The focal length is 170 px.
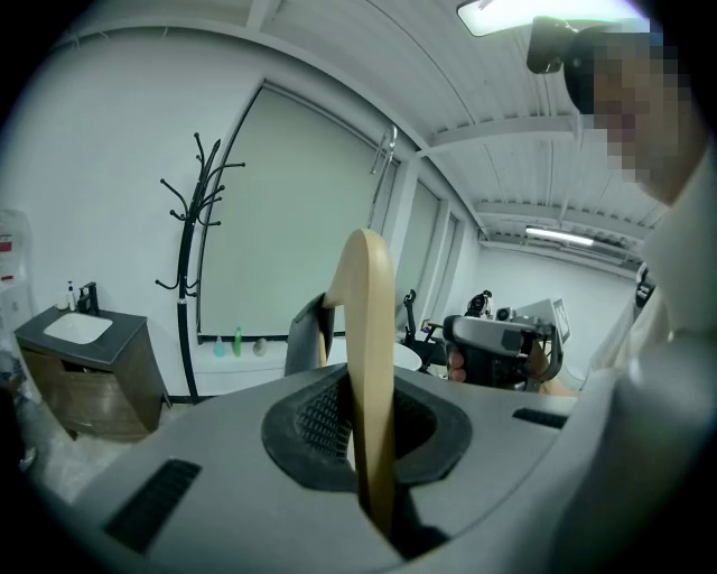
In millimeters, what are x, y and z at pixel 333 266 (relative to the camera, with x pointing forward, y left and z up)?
(1505, 233, 170)

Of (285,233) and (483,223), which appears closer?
(285,233)

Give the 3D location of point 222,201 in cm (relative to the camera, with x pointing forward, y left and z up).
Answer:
(87.0, 90.4, 55.6)

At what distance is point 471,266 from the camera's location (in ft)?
10.437

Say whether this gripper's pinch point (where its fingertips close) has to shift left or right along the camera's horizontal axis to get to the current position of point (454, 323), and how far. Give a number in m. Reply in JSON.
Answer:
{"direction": "right", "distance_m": 0.083}

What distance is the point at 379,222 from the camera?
66.51 inches

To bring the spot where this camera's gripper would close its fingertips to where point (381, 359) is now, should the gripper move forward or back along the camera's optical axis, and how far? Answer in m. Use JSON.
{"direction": "back", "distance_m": 0.032}

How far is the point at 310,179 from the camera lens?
3.866 feet

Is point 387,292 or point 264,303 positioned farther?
point 264,303

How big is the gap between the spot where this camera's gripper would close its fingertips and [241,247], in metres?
1.279

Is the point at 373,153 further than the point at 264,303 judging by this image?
Yes

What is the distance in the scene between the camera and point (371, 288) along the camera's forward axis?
0.082 metres

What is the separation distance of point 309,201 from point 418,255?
154.0cm

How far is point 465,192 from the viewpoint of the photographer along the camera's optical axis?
6.751ft

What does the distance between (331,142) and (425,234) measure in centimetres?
159.6

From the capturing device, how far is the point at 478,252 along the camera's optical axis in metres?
3.363

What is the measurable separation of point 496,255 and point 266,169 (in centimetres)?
431.4

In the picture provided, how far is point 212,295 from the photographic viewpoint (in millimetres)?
976

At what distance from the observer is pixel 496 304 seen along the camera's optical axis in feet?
10.255

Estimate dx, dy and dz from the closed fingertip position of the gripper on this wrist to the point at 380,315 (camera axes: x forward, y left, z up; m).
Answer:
(-0.029, -0.002, 0.039)

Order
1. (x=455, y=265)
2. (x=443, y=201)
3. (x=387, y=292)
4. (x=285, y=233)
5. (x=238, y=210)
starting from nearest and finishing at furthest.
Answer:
(x=387, y=292) → (x=238, y=210) → (x=285, y=233) → (x=443, y=201) → (x=455, y=265)

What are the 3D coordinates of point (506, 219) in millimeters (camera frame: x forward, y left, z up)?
(2225, -2512, 1123)

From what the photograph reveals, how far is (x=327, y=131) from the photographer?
3.653ft

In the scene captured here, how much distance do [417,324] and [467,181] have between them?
2178 mm

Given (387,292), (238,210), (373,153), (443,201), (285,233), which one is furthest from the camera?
(443,201)

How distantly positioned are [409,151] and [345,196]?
35.54 inches

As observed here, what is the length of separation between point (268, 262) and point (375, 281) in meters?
1.295
